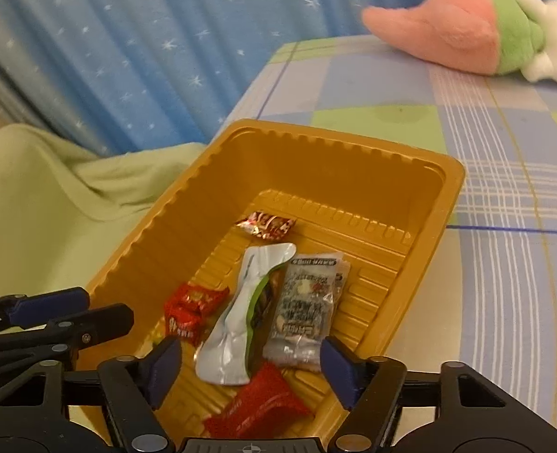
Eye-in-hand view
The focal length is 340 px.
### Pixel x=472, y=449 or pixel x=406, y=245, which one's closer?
Pixel x=472, y=449

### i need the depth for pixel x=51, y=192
93.2 cm

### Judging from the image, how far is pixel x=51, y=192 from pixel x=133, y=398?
111.2 cm

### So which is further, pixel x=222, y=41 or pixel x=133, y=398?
Pixel x=222, y=41

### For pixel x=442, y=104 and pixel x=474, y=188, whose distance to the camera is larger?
Pixel x=442, y=104

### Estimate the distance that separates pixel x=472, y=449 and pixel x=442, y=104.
39.0 cm

